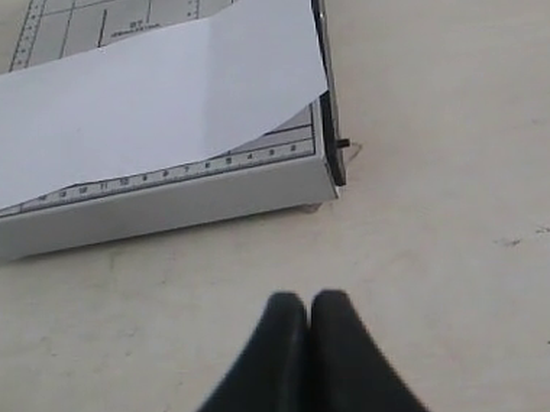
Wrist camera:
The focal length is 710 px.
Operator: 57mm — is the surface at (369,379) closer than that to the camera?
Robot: no
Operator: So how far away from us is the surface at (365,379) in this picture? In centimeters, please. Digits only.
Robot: 9.0
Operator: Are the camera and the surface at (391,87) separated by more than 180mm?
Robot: yes
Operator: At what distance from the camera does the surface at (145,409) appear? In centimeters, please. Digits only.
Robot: 30.9
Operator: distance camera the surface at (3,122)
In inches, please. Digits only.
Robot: 15.0
